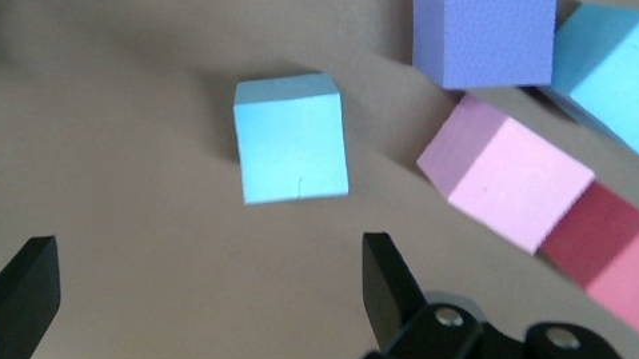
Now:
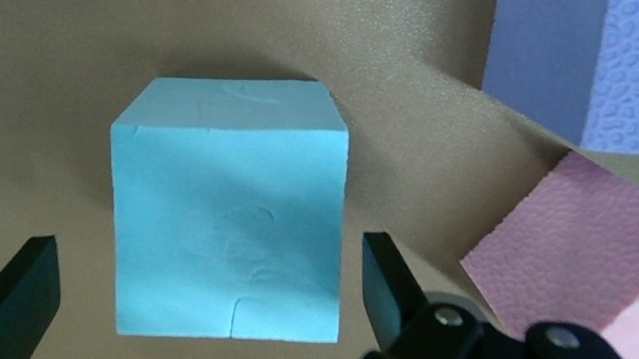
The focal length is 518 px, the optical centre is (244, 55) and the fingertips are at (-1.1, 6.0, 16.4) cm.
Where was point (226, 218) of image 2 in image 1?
[289, 141]
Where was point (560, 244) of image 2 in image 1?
[458, 140]
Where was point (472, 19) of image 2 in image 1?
[402, 29]
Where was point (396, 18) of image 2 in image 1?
[361, 34]
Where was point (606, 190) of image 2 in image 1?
[477, 108]
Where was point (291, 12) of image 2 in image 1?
[306, 39]
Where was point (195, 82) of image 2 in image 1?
[260, 82]
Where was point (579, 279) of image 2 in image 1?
[464, 153]
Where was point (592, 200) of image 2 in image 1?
[471, 115]
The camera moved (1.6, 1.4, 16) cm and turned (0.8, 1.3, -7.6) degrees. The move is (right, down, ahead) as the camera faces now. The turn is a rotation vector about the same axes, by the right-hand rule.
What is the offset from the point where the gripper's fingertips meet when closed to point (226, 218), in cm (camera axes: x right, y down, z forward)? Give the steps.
Same point in image 1: (289, 141)
Lens distortion: small
Without the rotation = (289, 141) rotated by (-0.8, -1.3, 7.6) degrees = (265, 153)
Parallax in y = 153 − 218 = -65 px
Pixels from centre = 153 − 55 = 98 px
Depth = (focal length × move down − pixels from centre × move ahead) ÷ parallax = (518 × 1.4 − 98 × 16) ÷ (-65) = (725.2 − 1568) ÷ (-65) = -842.8 ÷ (-65) = 13.0 cm
Right of the camera = (x − centre x) × depth ÷ focal length = (226 − 244) × 13.0 ÷ 518 = -0.5 cm
Down from the camera = (y − centre y) × depth ÷ focal length = (218 − 55) × 13.0 ÷ 518 = 4.1 cm
From the fingertips = (right, down, depth) − fingertips = (-0.5, 4.1, 13.0) − (-1.1, 6.0, 16.4) = (0.6, -1.9, -3.4) cm
Is that point where the fingertips would close? no
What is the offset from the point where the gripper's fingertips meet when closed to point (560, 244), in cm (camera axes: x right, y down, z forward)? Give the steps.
Same point in image 1: (458, 140)
Lens distortion: small
Without the rotation = (458, 140) rotated by (-0.8, -1.3, 7.6) degrees = (432, 173)
Parallax in x = 432 − 560 = -128 px
Pixels from centre = 432 − 244 = 188 px
Depth = (focal length × move right − pixels from centre × move ahead) ÷ parallax = (518 × 1.6 − 188 × 16) ÷ (-128) = (828.8 − 3008) ÷ (-128) = -2179.2 ÷ (-128) = 17.0 cm
Right of the camera ≈ 10.5 cm
Down from the camera ≈ 6.3 cm
From the fingertips = (right, down, depth) − fingertips = (10.5, 6.3, 17.0) − (-1.1, 6.0, 16.4) = (11.6, 0.3, 0.6) cm
Is that point where the fingertips would close? no
